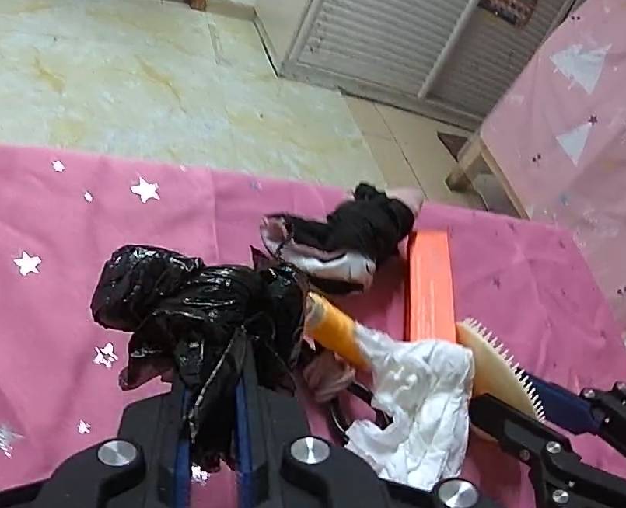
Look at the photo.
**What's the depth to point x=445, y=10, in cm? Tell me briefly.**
Point x=445, y=10 lies at roughly 191.1 centimetres from the camera.

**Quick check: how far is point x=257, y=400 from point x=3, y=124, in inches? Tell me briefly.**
A straight line from point x=257, y=400 to point x=3, y=124 would be 58.3 inches long.

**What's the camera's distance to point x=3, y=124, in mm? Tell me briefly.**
From the viewpoint of this photo, point x=3, y=124 is 1185 millimetres away.

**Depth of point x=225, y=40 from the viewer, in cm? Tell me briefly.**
From the lens, point x=225, y=40 is about 205.2 centimetres away.

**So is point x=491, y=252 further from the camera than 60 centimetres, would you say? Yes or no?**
no

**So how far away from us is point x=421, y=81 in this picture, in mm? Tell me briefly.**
Seen from the camera, point x=421, y=81 lies at a depth of 2204 millimetres.

